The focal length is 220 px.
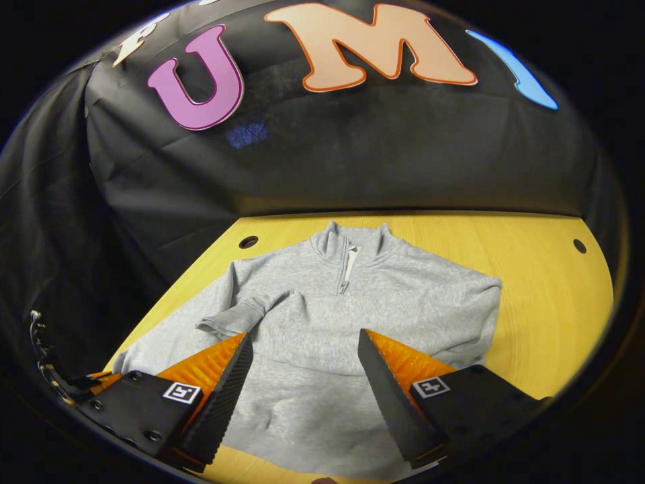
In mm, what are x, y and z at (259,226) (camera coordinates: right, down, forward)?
(-181, -52, 598)

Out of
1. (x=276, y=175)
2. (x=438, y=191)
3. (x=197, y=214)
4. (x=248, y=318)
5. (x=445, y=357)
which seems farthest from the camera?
(x=197, y=214)

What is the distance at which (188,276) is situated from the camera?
1.511ft

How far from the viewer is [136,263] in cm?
59.2

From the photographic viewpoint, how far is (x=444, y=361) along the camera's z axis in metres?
0.163

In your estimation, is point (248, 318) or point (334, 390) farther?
point (248, 318)

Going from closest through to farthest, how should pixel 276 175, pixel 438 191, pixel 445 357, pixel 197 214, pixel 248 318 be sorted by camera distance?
pixel 445 357, pixel 248 318, pixel 438 191, pixel 276 175, pixel 197 214

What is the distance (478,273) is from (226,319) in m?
0.371

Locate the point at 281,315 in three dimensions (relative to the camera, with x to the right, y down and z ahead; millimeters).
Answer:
(-57, 120, 290)

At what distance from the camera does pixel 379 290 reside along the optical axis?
306 millimetres

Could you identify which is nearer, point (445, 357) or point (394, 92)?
point (445, 357)

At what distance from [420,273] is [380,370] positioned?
0.247 meters

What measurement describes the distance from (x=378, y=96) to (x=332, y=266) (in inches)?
14.75

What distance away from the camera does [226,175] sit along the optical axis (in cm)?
49.4

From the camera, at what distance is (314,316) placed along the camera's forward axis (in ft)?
0.977

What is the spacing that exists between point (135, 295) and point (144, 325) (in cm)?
48.3

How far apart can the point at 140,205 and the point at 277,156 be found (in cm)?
49.0

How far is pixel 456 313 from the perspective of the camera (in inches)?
7.92

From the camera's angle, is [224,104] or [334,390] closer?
[334,390]

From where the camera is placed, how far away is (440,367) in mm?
83

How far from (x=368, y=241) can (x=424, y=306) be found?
0.185 metres

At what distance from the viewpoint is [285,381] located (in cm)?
20.8

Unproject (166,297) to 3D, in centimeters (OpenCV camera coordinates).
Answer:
(-36.9, 14.9, 40.0)
